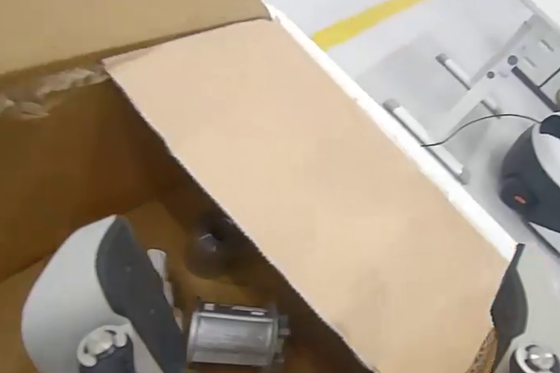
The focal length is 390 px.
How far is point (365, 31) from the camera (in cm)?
200.8
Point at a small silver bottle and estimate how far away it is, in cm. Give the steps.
Pixel: (236, 338)
Edges: (236, 365), (240, 306)
Size in the image = sqrt((240 - 236)^2 + (365 - 306)^2) = 59 px
True size: about 3.9 cm
Depth = focal length * true size / size in the image = 390 * 3.9 / 59 = 25.8 cm
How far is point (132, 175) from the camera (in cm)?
26.8
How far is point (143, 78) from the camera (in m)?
0.183
